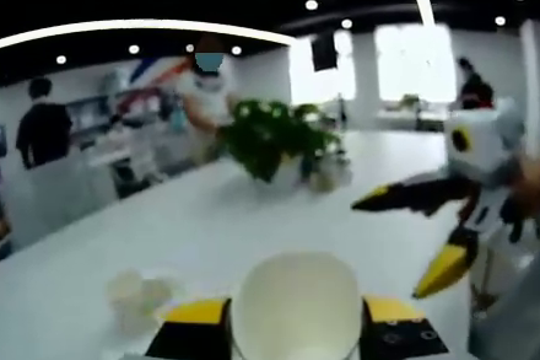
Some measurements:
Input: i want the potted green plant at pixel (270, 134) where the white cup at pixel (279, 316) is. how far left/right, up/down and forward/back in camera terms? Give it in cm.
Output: 4.3 centimeters to the right; 20.8 centimeters down; 62.7 centimeters back.
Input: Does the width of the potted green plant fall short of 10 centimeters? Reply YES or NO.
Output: NO.
